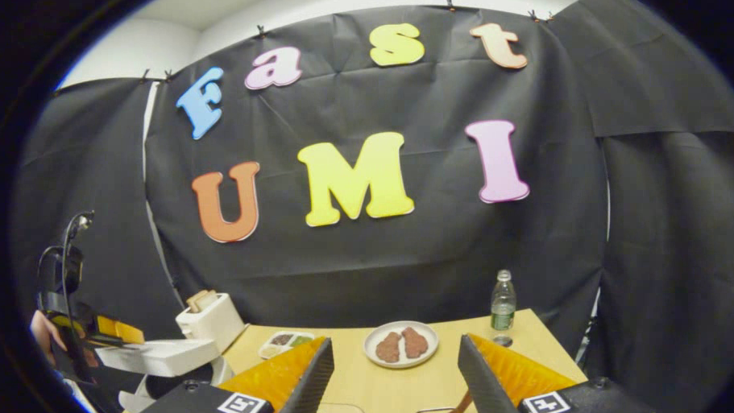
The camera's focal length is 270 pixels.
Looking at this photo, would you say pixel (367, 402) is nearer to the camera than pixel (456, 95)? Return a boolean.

True

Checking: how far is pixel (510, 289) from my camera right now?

I'd say 49 centimetres.

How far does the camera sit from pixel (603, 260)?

Maybe 66 centimetres.

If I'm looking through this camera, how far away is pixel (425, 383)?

The camera is 42 centimetres from pixel (425, 383).

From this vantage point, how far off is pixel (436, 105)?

79 centimetres from the camera.

